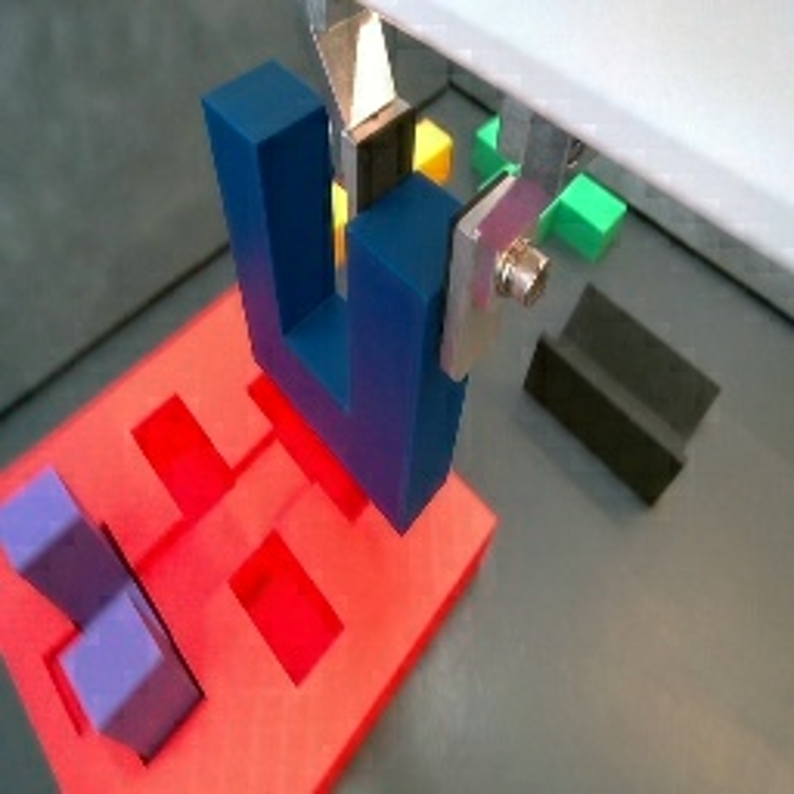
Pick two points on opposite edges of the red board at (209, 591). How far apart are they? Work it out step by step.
True size ≈ 23.9 cm
Edge pixels: (38, 446), (367, 724)
Size in the image = √((367 - 38)² + (724 - 446)²) = 431 px
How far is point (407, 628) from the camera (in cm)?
26.3
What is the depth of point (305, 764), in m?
0.233
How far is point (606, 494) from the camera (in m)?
0.367
